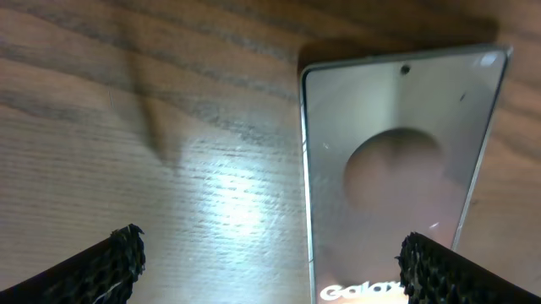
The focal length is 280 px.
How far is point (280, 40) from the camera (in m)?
0.100
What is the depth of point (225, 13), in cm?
9.5
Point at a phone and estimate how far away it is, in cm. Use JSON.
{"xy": [397, 109], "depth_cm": 10.7}
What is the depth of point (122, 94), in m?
0.105
